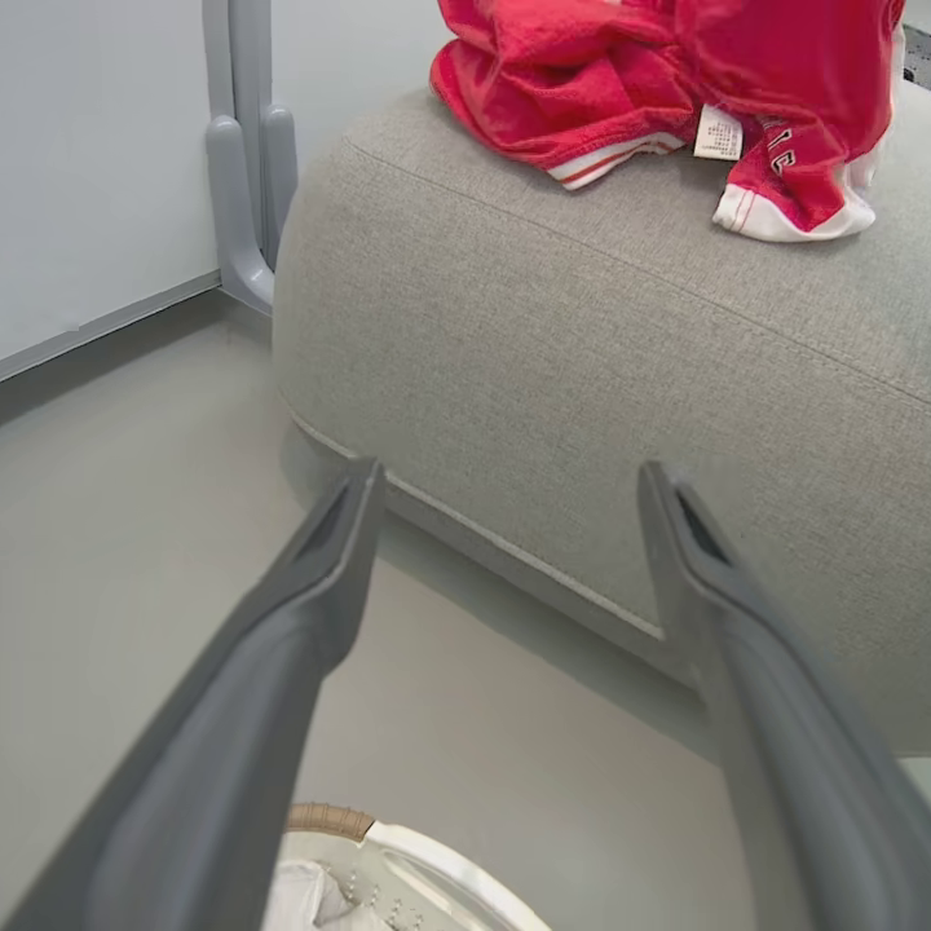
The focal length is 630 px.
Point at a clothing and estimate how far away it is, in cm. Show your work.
Location: (674, 79)
Endpoints: (457, 121), (890, 121)
Apparent size = 890 - 457 = 433 px
Physical size ≈ 23.7 cm
Depth = focal length × physical size / apparent size = 630 × 23.7 / 433 = 34.5 cm
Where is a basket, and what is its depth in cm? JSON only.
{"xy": [332, 821], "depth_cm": 26.8}
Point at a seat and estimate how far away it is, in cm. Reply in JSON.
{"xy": [700, 351], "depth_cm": 32.3}
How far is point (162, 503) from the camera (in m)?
0.544
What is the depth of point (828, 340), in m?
0.314
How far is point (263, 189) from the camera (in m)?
0.677
